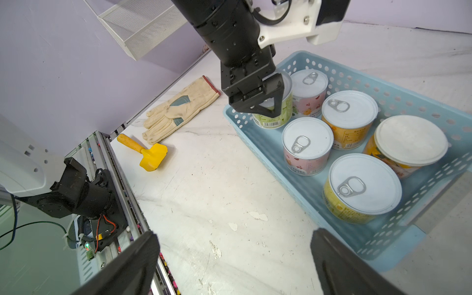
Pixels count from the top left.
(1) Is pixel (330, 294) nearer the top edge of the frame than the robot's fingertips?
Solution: No.
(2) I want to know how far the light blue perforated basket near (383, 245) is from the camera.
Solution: 170 millimetres from the camera.
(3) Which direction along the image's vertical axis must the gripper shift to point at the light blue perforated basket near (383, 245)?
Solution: Shift down.
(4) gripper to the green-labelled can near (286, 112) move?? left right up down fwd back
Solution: The green-labelled can near (286, 112) is 89 millimetres to the right, 7 millimetres up and 212 millimetres forward.
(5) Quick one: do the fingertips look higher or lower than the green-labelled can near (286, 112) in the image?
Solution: In the image, the fingertips appear lower than the green-labelled can near (286, 112).
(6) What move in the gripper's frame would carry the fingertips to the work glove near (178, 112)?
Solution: The fingertips will meet the work glove near (178, 112) after a gripper-frame move of 159 millimetres to the left, 48 millimetres down and 398 millimetres forward.
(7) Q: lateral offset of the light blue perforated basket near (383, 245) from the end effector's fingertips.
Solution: Best guess: 154 millimetres to the right.
